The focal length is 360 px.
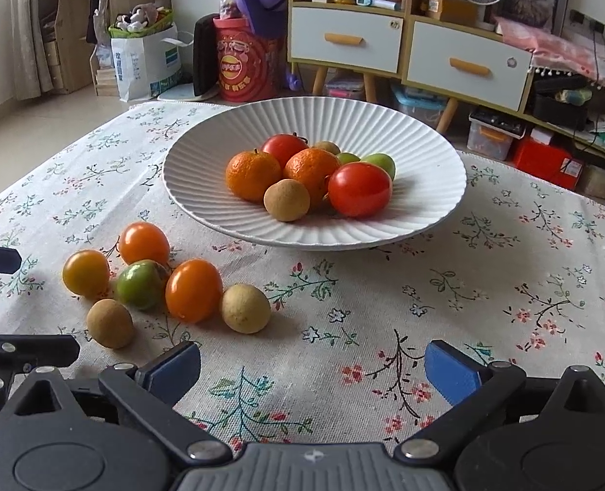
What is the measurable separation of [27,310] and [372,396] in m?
0.217

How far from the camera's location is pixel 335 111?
0.312m

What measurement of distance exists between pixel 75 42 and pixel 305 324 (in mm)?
2235

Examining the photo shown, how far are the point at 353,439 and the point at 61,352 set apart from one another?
145 millimetres

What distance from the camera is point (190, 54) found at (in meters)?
1.414

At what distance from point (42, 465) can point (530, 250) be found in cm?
29.3

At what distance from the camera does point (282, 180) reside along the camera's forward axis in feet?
0.688

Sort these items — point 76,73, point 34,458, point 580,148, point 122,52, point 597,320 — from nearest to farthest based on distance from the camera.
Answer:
point 34,458 → point 597,320 → point 580,148 → point 122,52 → point 76,73

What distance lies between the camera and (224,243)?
0.757 feet

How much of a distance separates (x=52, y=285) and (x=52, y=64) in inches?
84.55

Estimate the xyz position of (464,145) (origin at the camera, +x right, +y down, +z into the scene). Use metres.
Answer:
(0.534, -0.337, 1.082)

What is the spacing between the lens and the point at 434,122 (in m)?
1.080

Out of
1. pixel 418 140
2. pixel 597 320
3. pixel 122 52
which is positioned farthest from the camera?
pixel 122 52

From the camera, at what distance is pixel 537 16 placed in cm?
83.9

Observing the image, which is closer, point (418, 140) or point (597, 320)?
point (597, 320)

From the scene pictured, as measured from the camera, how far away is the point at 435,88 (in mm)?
966

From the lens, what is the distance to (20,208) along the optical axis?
0.883ft

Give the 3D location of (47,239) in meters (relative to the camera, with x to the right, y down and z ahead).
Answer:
(-0.202, -0.007, 0.235)

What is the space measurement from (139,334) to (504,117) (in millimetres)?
1145

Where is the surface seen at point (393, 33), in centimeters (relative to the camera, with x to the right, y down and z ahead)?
(26.2, -62.9, 91.1)

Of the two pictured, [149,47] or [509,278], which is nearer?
[509,278]

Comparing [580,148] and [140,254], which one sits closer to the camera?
[140,254]

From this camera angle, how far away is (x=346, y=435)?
0.458 feet
